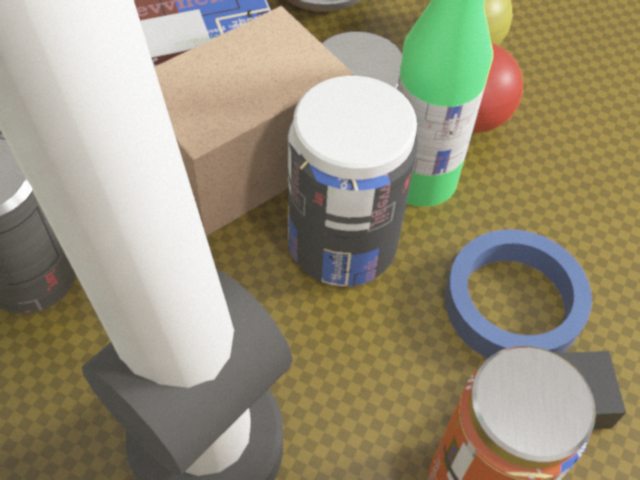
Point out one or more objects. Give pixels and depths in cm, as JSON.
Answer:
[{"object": "box", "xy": [241, 110], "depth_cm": 57.1}]

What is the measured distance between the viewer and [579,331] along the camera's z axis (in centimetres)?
56.1

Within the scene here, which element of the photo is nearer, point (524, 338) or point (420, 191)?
point (524, 338)

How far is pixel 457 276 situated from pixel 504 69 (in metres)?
0.177

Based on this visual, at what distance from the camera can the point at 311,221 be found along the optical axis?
0.543 m

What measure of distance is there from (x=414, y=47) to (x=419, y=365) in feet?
0.712

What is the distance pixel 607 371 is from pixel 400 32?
0.372 metres

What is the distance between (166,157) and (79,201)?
0.114 ft

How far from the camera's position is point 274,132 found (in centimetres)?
58.4

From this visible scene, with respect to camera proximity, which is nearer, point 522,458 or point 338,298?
point 522,458

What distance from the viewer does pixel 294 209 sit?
55.5 centimetres

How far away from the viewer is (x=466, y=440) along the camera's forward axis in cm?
41.7

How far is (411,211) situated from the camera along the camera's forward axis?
25.30 inches

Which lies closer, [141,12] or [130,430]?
[130,430]

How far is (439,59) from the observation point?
523mm

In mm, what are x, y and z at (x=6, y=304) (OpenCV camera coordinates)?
(-218, 45, 567)

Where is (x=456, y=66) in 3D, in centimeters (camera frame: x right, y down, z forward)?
(8.8, -11.2, 52.4)

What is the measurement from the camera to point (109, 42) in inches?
9.85
